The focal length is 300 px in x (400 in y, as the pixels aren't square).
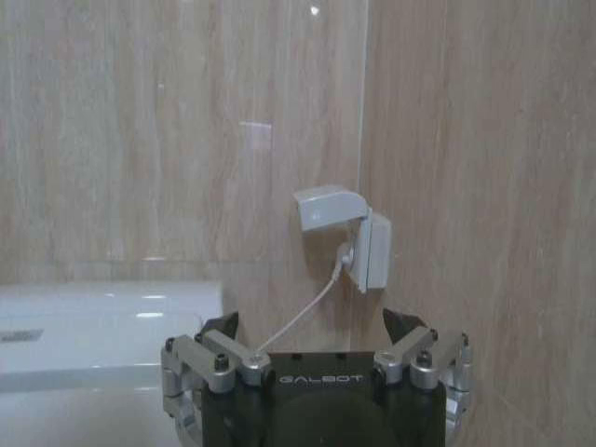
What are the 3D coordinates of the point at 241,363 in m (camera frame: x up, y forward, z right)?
(-0.041, 0.122, -0.024)

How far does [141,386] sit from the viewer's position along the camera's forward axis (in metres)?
0.246

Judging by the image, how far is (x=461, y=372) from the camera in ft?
0.486

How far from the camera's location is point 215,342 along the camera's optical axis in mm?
139

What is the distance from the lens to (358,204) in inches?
16.15

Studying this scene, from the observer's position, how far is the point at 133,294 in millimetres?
403

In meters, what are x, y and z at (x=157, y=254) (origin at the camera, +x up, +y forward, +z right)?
(-0.031, 0.499, -0.239)

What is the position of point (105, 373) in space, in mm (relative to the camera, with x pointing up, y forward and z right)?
(-86, 238, -156)

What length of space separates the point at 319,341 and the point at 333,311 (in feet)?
0.177

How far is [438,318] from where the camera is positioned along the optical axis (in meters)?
0.314

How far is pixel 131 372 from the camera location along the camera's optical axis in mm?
244

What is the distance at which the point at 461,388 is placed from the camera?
149 mm

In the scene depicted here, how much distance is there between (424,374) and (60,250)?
0.571 meters

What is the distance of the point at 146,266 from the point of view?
499 mm

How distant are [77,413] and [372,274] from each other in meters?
0.343

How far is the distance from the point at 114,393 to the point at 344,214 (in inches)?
11.56

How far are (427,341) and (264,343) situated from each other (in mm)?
436
